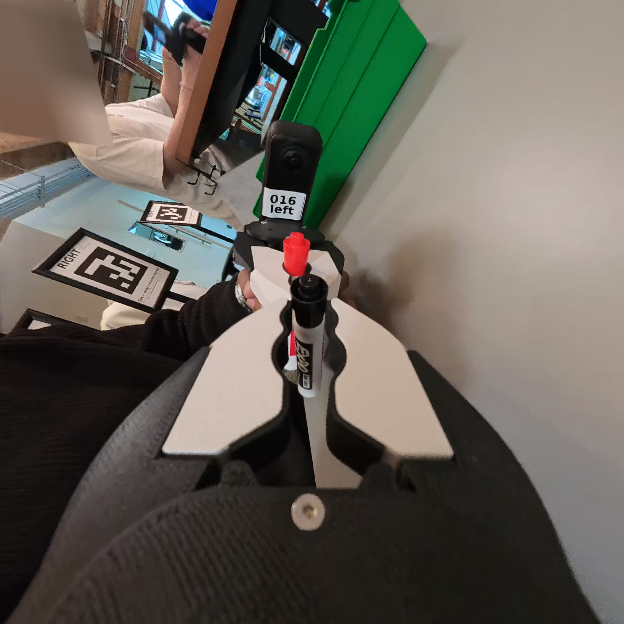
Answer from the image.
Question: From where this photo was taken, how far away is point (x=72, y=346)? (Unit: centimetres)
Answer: 35.4

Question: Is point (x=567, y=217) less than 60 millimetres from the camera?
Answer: no

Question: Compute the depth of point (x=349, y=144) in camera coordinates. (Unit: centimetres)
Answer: 38.1

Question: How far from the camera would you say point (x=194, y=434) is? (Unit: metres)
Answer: 0.067

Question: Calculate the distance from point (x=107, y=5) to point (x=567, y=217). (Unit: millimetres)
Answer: 6877

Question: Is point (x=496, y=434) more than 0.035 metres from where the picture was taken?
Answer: yes

